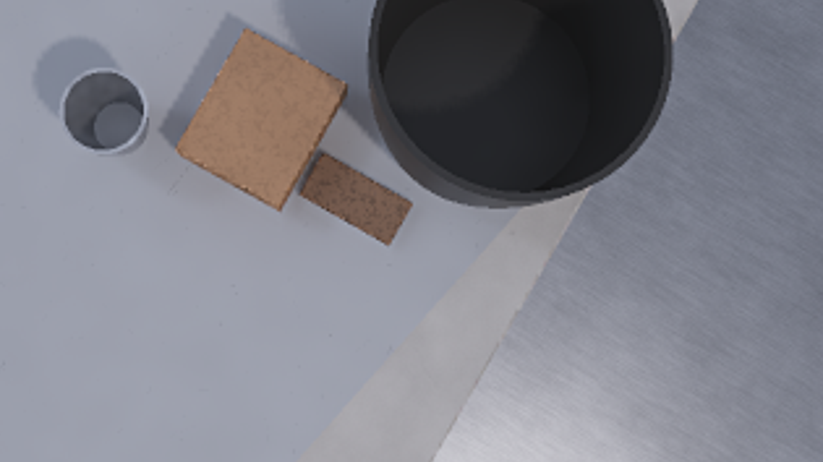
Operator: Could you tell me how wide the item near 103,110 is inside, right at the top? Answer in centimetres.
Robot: 4.4
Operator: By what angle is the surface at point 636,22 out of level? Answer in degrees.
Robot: 88
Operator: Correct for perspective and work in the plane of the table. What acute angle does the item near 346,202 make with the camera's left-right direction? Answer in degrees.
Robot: 29
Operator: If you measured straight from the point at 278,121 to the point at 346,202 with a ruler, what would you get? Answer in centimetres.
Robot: 6.4
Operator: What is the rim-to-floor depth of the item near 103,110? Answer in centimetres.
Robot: 5.7
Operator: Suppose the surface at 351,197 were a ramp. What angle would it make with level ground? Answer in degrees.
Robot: 0
